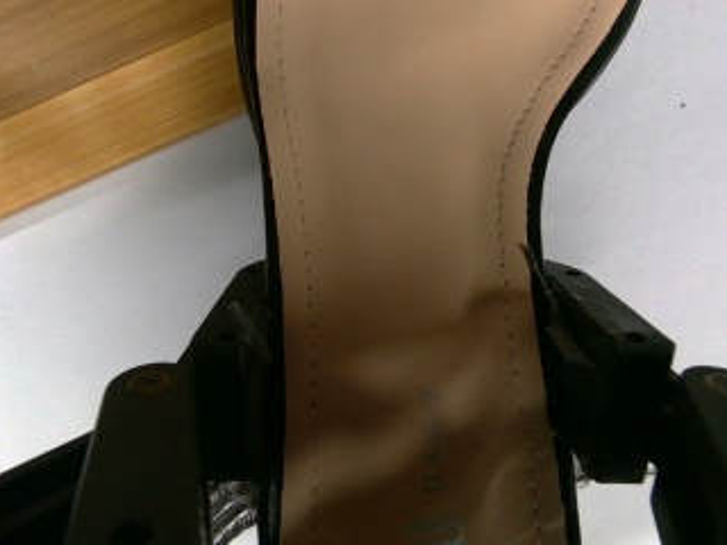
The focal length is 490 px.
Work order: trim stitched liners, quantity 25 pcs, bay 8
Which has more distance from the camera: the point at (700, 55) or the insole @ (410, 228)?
the point at (700, 55)
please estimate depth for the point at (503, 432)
7.5 centimeters
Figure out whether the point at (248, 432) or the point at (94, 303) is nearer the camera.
the point at (248, 432)
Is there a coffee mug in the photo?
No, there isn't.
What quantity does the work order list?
The work order lists a quantity of 25 pcs.
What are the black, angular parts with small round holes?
They are the fingers of a gripper.
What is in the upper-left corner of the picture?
It is a piece of light brown wood with visible grain.
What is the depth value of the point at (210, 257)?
14.1 centimeters
